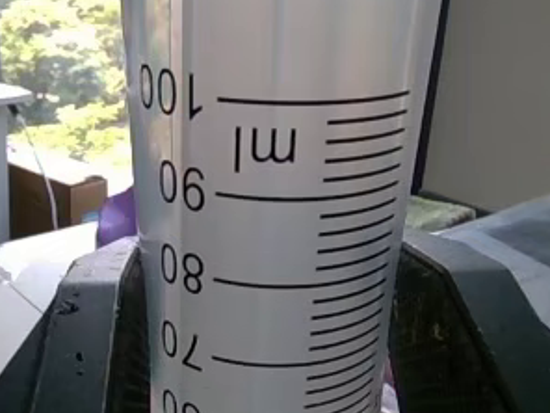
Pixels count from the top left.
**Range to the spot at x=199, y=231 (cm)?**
8.0 centimetres.

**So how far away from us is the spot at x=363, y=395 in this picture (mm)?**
91 millimetres.

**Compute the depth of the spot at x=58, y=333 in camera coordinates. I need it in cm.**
7.3 centimetres.

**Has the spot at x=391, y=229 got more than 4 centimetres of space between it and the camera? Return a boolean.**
True

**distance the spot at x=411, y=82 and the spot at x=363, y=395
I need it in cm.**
3.8 centimetres.

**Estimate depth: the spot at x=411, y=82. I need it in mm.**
80 millimetres.

